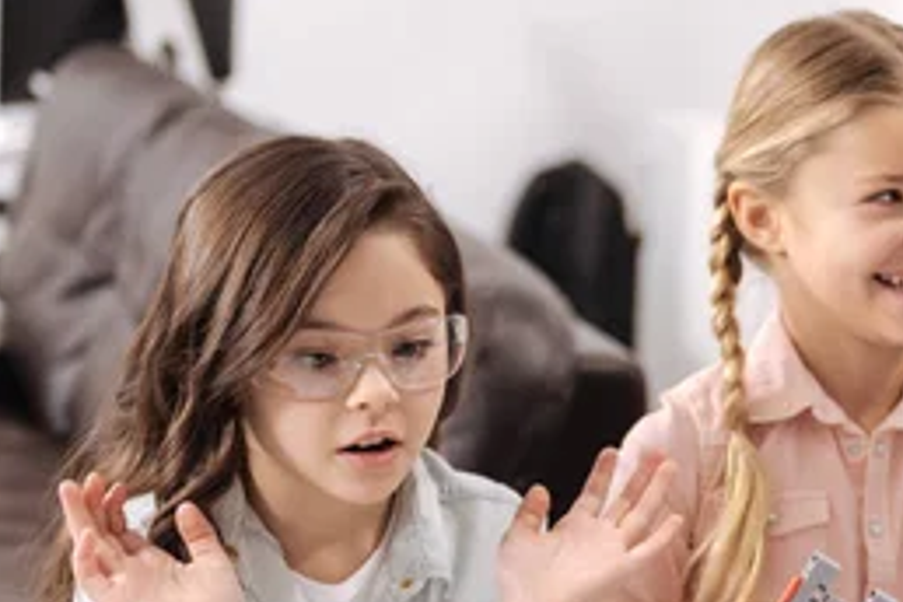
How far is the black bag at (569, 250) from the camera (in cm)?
528.2
